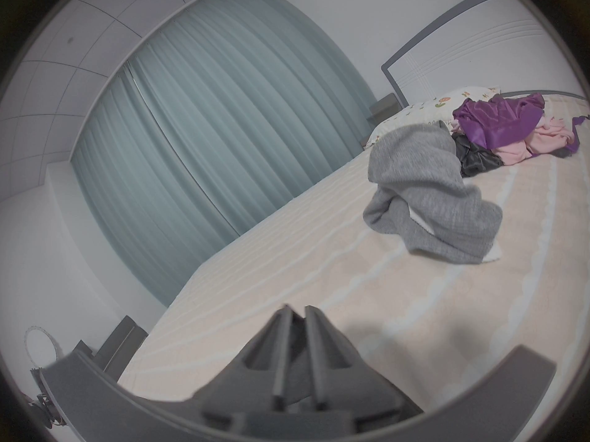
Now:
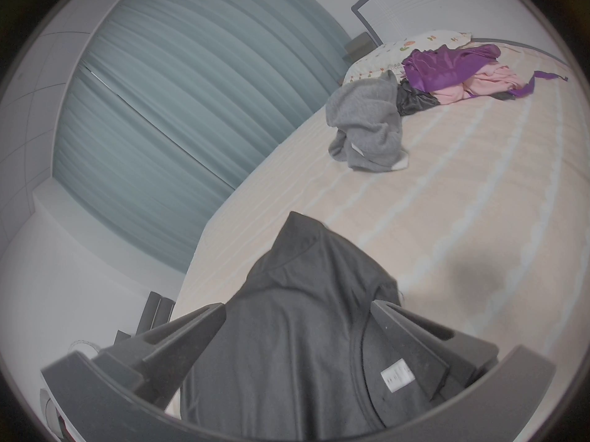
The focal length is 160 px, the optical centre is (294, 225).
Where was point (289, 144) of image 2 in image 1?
[305, 199]
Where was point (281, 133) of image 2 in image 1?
[298, 188]
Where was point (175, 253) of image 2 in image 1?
[162, 284]
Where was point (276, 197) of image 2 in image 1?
[280, 266]
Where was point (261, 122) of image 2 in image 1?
[279, 173]
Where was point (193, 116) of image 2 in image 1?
[214, 152]
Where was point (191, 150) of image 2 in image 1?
[204, 185]
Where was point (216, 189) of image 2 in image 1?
[220, 231]
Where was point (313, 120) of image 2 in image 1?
[336, 176]
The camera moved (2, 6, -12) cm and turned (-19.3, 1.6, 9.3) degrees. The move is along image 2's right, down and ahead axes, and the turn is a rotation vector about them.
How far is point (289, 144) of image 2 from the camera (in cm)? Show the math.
Match in image 1: (305, 199)
Lens distortion: too large to triangulate
Depth ≈ 81.0 cm
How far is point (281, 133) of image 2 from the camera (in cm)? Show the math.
Match in image 1: (298, 188)
Lens distortion: too large to triangulate
Depth ≈ 122.5 cm
